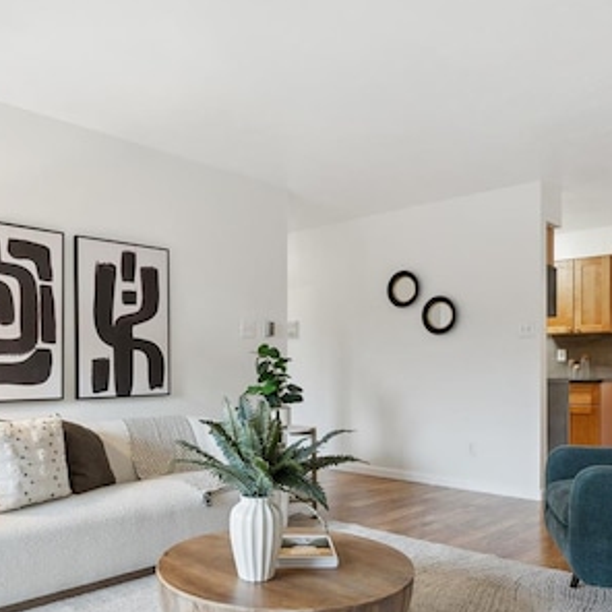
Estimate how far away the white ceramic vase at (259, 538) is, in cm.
208.4
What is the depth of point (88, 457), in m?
3.222
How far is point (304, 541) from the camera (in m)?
2.300
